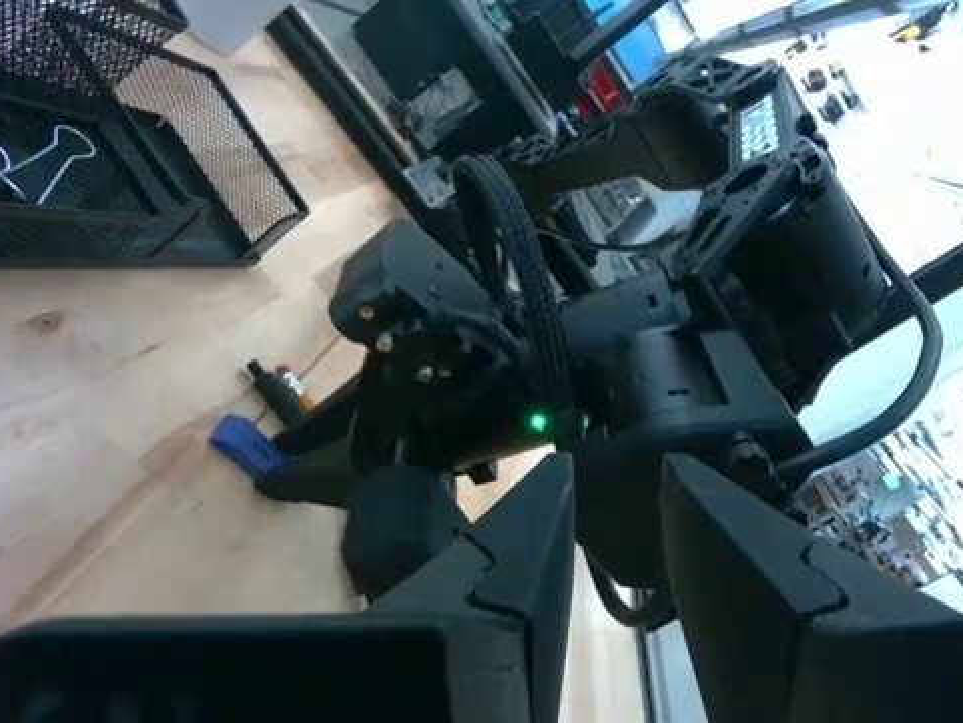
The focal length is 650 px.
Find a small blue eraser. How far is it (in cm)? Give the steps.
Location: (237, 438)
Opposite edges: (219, 424), (274, 468)
Size in the image = sqrt((274 - 219)^2 + (468 - 424)^2) = 70 px
Real size ≈ 3.1 cm
Distance from the camera = focal length * real size / size in the image = 650 * 3.1 / 70 = 28.8 cm
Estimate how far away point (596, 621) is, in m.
0.529
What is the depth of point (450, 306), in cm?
23.4
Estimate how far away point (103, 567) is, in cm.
21.0
